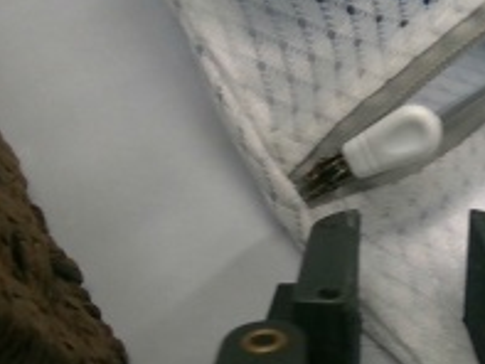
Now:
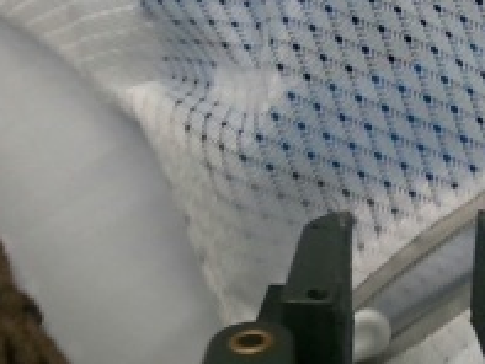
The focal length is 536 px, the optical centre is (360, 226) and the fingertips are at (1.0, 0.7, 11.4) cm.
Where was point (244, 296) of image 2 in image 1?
[255, 90]
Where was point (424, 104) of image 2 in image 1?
out of view
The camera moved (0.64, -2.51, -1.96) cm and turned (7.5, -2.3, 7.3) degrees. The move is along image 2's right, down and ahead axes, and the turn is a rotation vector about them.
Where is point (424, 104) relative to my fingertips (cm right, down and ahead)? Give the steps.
In image 1: out of view, so can't triangulate
Estimated depth ≈ 13.1 cm
Right of the camera = (x - centre x) * depth / focal length = (424 - 360) * 13.1 / 536 = 1.6 cm
Down from the camera = (y - centre y) * depth / focal length = (104 - 226) * 13.1 / 536 = -3.0 cm
Offset = (right, down, depth) - fingertips = (1.6, -3.0, 13.1) - (1.0, 0.7, 11.4) = (0.6, -3.7, 1.7) cm
Would the fingertips close on that exact spot? no
